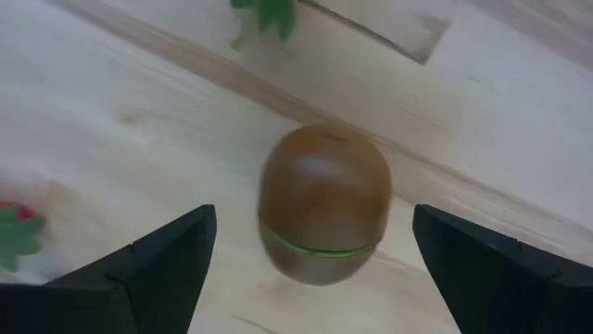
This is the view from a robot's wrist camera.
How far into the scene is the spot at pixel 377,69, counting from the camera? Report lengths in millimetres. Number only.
121
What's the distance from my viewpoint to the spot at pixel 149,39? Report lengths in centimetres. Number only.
12.5
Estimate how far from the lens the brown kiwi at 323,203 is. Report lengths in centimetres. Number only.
10.2
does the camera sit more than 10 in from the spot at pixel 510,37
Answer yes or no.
No
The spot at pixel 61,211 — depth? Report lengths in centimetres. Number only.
16.8
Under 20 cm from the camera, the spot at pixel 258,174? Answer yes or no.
Yes
